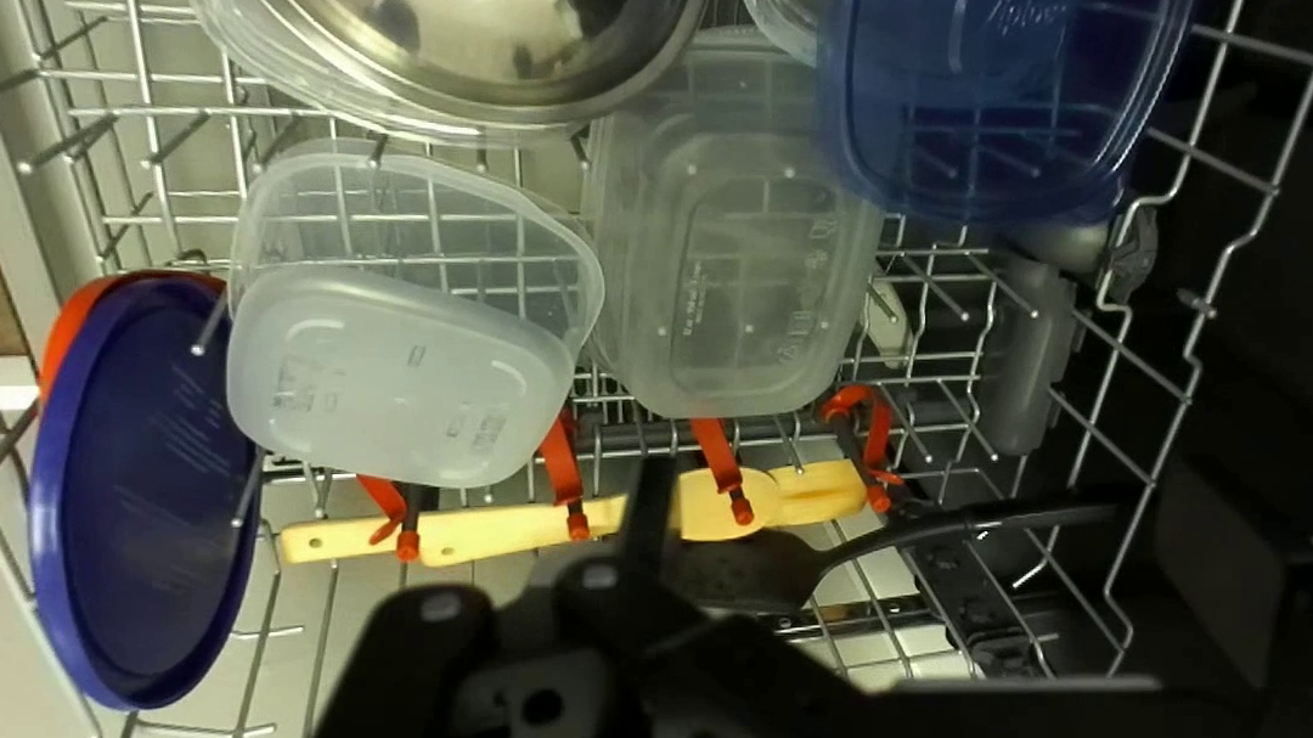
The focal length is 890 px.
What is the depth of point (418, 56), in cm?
34.1
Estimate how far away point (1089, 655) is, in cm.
52.3
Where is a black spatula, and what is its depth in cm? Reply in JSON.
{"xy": [755, 570], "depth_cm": 55.8}
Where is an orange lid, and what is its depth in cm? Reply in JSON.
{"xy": [65, 327], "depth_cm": 34.4}
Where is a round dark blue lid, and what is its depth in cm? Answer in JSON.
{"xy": [140, 491], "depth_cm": 36.8}
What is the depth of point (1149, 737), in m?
0.089
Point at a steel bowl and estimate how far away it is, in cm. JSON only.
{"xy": [499, 28], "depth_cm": 34.0}
